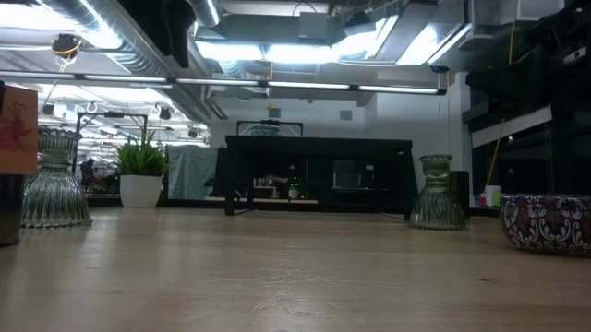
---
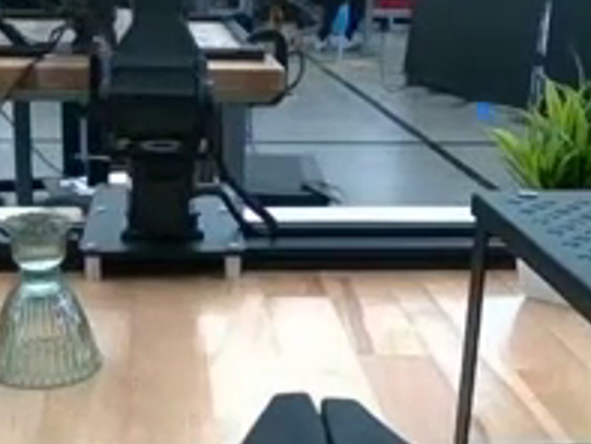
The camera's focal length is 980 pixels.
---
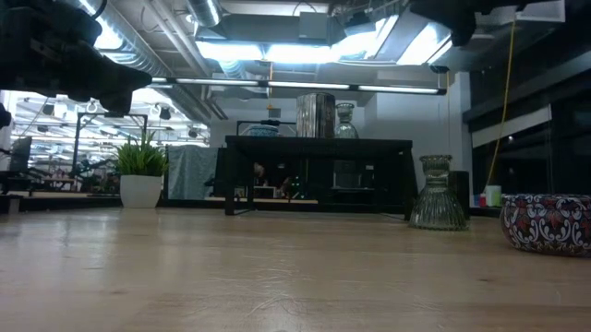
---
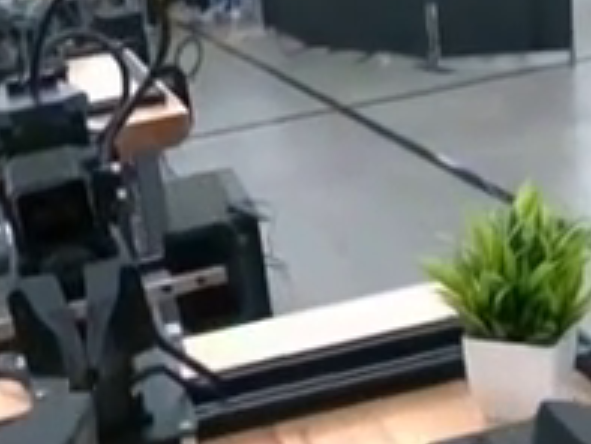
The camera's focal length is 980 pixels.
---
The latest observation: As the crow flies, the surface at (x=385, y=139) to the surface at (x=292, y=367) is 375.5 centimetres.
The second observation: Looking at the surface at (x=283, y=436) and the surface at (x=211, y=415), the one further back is the surface at (x=211, y=415).
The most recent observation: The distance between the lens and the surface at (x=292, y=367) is 79.7 centimetres.
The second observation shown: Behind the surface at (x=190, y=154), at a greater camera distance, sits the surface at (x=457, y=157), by 293.9 centimetres.
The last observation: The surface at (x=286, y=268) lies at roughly 316.0 centimetres from the camera.
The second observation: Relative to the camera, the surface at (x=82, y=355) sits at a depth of 57.2 centimetres.
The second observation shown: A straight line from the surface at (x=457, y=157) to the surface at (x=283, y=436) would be 364.7 centimetres long.
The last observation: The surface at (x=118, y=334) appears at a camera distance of 50.6 centimetres.
